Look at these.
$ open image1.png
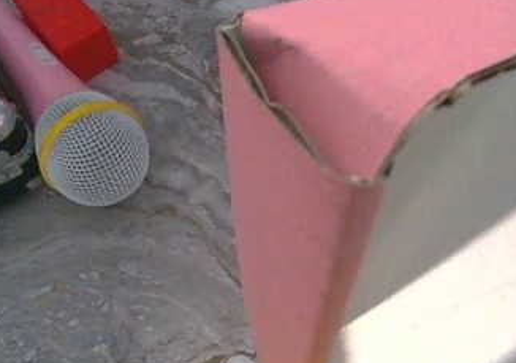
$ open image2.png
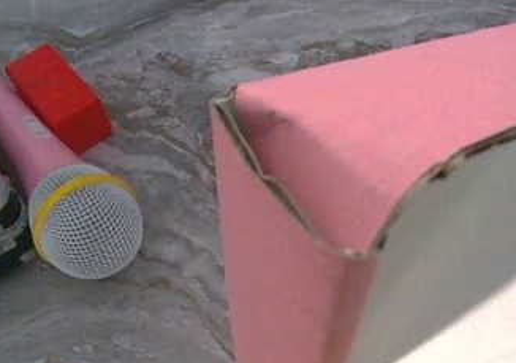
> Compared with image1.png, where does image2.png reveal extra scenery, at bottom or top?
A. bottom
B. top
B. top
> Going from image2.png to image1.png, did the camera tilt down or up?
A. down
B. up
A. down
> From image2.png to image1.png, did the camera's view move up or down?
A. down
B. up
A. down
